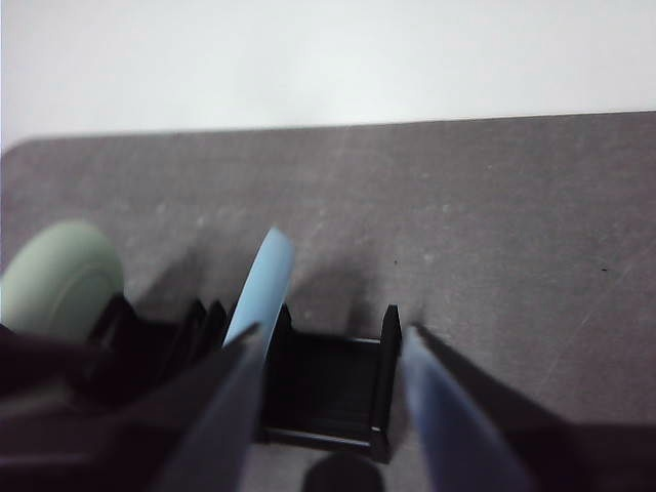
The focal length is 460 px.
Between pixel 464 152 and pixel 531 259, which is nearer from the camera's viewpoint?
pixel 531 259

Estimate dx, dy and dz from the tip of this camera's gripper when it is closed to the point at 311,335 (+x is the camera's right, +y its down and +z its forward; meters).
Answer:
(-0.027, 0.071, 0.357)

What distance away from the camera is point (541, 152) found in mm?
637

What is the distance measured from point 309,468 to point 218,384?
0.376 metres

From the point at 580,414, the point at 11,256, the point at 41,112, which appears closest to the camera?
the point at 580,414

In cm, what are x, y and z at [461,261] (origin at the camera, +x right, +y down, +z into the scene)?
(14.7, 2.0, 54.2)

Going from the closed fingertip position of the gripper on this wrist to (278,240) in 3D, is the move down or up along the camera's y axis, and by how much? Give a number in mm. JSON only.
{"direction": "up", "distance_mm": 29}

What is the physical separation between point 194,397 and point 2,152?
104.8cm

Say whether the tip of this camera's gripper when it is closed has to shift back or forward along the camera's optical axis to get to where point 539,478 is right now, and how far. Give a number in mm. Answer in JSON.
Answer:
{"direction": "back", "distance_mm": 70}

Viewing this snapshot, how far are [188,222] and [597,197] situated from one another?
1.787 ft

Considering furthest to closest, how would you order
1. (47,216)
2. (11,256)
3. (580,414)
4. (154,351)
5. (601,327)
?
(47,216)
(11,256)
(154,351)
(601,327)
(580,414)

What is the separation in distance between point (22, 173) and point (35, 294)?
0.590 meters

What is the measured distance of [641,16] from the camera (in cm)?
57.5

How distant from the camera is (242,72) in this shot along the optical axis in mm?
737

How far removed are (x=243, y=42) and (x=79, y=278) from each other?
446mm

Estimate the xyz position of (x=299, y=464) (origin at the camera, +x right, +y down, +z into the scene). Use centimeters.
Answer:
(-3.3, 20.3, 42.7)

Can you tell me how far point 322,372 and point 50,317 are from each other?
0.252 m

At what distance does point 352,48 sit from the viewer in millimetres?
675

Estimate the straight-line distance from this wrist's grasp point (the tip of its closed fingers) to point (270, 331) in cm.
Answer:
21.4

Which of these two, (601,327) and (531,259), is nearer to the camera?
(601,327)

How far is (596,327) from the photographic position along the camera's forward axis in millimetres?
460

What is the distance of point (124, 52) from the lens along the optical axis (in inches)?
29.47

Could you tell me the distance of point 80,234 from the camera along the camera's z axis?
0.427 m

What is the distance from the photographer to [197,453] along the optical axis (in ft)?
0.265

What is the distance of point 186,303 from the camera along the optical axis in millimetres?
574

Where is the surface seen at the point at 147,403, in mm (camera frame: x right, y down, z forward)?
(-34, 29, 84)

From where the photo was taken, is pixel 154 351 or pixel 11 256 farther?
pixel 11 256
